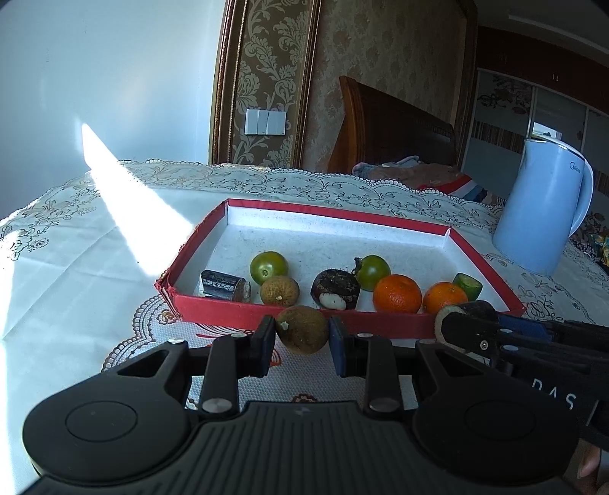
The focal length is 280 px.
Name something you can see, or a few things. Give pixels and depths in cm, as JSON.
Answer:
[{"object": "round brown fruit", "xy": [303, 329], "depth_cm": 13.7}, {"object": "red tray", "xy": [381, 326], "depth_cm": 19.5}]

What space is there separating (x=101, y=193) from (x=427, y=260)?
53.3 cm

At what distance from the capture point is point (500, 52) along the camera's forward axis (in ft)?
7.022

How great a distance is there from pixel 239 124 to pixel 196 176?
40.2 centimetres

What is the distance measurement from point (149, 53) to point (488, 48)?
3.739 meters

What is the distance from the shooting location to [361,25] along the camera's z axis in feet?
3.398

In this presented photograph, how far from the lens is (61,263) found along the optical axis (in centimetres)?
22.5

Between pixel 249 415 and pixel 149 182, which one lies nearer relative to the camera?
pixel 249 415

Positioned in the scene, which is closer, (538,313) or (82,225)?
(538,313)

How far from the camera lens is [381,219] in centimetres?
35.8

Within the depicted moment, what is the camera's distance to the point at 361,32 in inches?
42.01

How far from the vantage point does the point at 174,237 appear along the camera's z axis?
31.0 centimetres

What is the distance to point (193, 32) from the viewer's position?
2.045ft

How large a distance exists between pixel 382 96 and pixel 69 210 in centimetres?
147.7

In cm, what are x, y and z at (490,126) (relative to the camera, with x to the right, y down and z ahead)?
(235.5, -157.1, 270.5)

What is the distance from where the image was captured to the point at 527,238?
363 mm

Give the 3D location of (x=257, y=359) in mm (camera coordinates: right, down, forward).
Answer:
(-16, 40, 101)

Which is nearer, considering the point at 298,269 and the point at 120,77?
the point at 298,269
